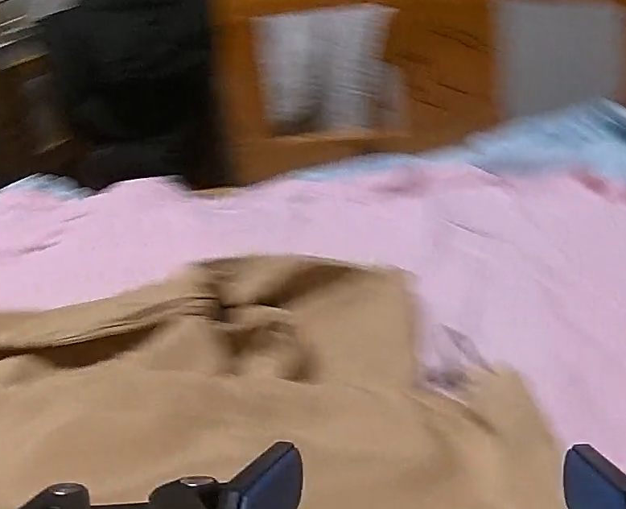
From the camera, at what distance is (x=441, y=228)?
50.5 cm

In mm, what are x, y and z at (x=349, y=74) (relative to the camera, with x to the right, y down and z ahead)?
(58, -325, 1055)

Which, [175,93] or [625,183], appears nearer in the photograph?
[625,183]

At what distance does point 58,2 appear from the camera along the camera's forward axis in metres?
2.32

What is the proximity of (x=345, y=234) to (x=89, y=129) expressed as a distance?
714 mm

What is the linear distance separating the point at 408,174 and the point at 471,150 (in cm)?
8.2

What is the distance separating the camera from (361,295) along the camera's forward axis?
0.40 m

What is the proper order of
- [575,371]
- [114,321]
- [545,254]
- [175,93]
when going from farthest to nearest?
[175,93] > [545,254] > [114,321] > [575,371]

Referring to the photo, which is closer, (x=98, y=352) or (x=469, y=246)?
(x=98, y=352)

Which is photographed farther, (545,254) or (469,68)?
(469,68)

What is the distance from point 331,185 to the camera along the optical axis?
0.61 meters

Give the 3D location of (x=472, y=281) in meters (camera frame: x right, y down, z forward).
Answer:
(0.115, 0.019, 0.425)

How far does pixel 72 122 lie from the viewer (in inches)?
42.56

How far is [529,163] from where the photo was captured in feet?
1.90

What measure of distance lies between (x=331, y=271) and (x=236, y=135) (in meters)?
0.35

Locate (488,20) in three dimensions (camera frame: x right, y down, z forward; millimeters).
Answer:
(178, -255, 593)

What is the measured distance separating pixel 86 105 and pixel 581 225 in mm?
880

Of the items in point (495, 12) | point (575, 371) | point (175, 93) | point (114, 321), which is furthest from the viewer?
point (175, 93)

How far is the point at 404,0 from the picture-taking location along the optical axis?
60.3cm

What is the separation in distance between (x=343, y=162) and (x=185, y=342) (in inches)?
14.17

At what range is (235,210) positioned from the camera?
601 millimetres

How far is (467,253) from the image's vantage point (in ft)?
1.52

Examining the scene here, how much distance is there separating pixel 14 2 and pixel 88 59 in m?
1.90
